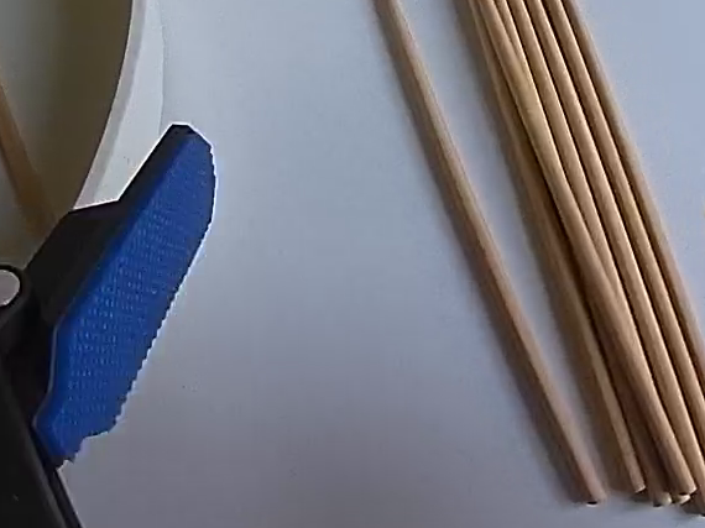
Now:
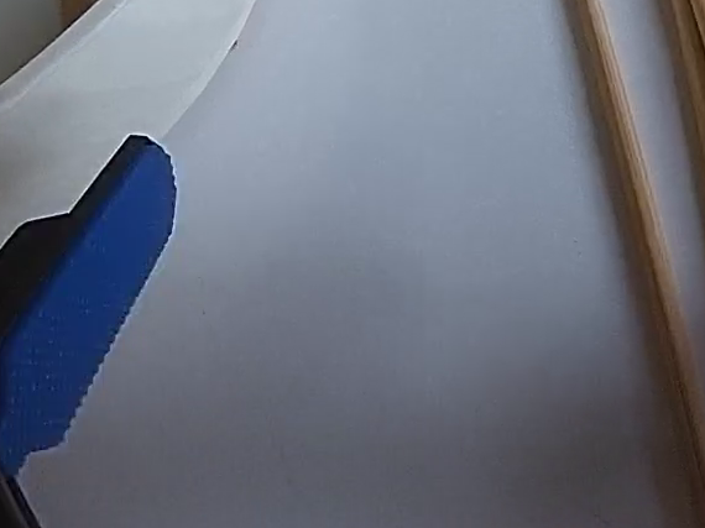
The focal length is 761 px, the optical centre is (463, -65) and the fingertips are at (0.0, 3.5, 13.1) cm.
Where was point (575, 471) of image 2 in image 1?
[466, 444]
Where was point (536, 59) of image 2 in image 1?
[385, 140]
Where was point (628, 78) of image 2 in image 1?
[459, 140]
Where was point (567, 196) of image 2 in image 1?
[424, 243]
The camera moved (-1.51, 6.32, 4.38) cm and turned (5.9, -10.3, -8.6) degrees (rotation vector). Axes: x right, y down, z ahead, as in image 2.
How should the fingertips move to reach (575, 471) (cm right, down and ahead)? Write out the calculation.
Same point in image 1: (466, 444)
Lens distortion: too large to triangulate
Depth by eye ≈ 14.4 cm
Right of the camera ≈ 2.6 cm
Down from the camera ≈ 12.5 cm
From the fingertips = (right, down, depth) − fingertips = (2.6, 12.5, 14.4) − (0.0, 3.5, 13.1) = (2.6, 9.0, 1.3) cm
Would the fingertips close on that exact spot? no
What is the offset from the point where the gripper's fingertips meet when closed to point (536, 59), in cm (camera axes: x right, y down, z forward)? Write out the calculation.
Same point in image 1: (385, 140)
Lens distortion: small
With the camera's turn undone = (385, 140) rotated by (-5.9, 10.3, 8.6) degrees = (485, 221)
Shift in y = 221 − 59 = 162 px
Pixels from centre = 221 − (-65) = 286 px
Depth = (focal length × move down − pixels from centre × move ahead) ÷ shift = (761 × 6.32 − 286 × 4.38) ÷ 162 = (4809.52 − 1252.68) ÷ 162 = 3556.84 ÷ 162 = 22.0 cm
Right of the camera = (x − centre x) × depth ÷ focal length = (536 − 463) × 22.0 ÷ 761 = 2.1 cm
Down from the camera = (y − centre y) × depth ÷ focal length = (59 − (-65)) × 22.0 ÷ 761 = 3.6 cm
From the fingertips = (right, down, depth) − fingertips = (2.1, 3.6, 22.0) − (0.0, 3.5, 13.1) = (2.1, 0.1, 8.9) cm
Would the fingertips close on that exact spot? no
